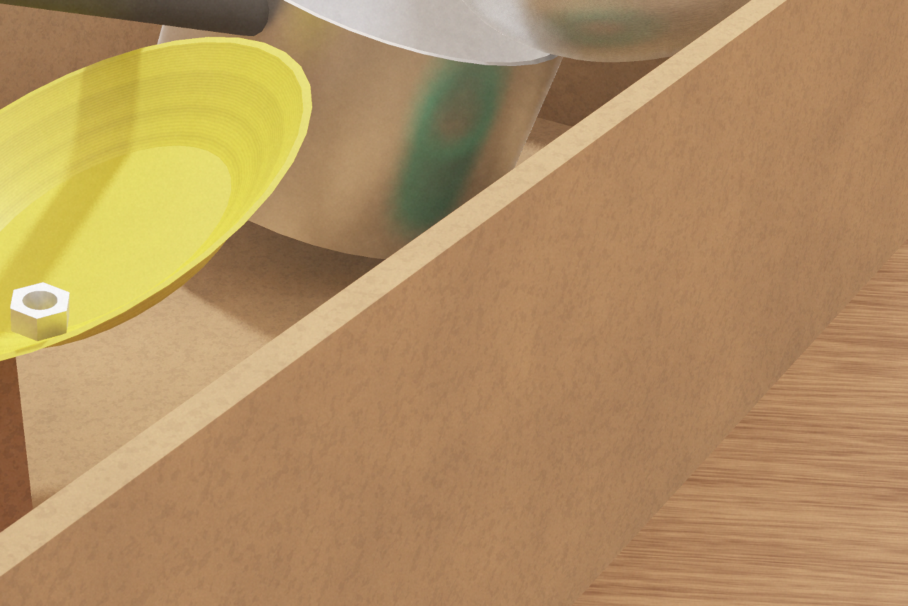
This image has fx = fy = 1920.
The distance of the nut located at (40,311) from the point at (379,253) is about 26 centimeters.
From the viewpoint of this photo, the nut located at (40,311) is 56 centimeters away.
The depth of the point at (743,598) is 64 centimeters.
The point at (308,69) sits 76 centimeters from the camera.
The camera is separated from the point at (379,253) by 80 centimeters.
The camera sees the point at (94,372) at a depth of 76 centimeters.
